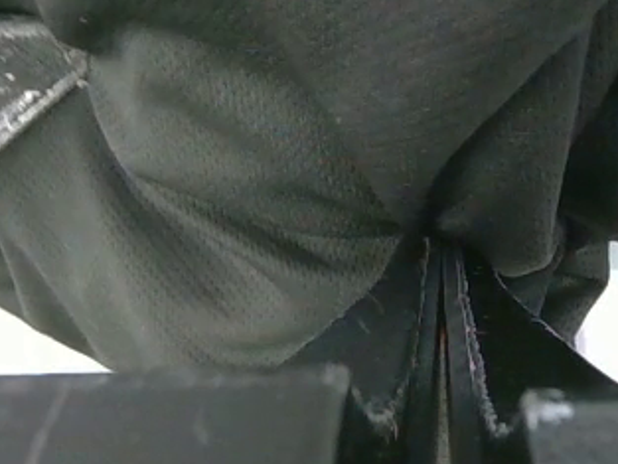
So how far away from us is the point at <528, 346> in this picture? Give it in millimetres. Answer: 86
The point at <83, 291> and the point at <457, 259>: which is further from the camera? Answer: point at <83, 291>
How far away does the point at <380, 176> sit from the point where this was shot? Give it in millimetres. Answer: 119
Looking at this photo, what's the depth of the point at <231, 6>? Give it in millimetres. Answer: 111
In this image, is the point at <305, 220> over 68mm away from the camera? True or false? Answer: True.
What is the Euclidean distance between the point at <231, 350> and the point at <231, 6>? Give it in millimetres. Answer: 85
